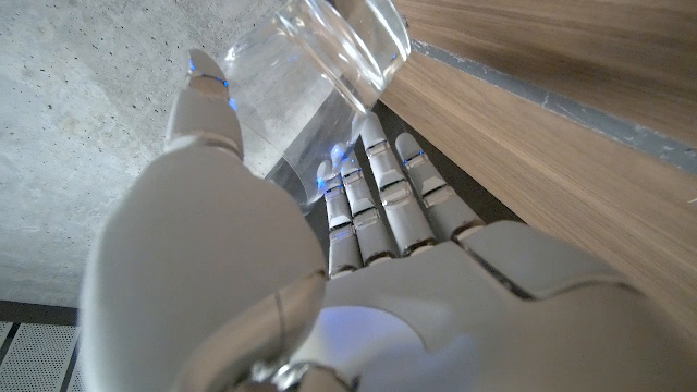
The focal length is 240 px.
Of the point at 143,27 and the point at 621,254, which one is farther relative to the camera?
the point at 143,27

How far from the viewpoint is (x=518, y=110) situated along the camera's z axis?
22.8 centimetres

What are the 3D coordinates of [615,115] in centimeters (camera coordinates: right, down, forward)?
(17.3, -5.0, 15.4)

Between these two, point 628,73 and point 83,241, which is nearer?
point 628,73

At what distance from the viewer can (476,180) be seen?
457mm

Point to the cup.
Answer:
(310, 65)

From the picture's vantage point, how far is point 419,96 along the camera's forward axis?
0.421m

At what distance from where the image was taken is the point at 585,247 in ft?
0.947

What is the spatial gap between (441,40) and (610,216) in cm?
22.1

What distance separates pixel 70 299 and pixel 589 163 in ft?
5.624

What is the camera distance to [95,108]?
28.98 inches

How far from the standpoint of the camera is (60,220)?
880 millimetres

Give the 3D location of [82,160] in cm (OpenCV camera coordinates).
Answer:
(-86.0, -12.7, 80.0)

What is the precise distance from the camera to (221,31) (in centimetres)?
74.3

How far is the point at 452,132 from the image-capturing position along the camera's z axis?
15.80 inches

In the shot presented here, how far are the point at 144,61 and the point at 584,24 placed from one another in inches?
38.26

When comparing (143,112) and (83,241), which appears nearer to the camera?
(143,112)

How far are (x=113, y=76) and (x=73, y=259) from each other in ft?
2.427
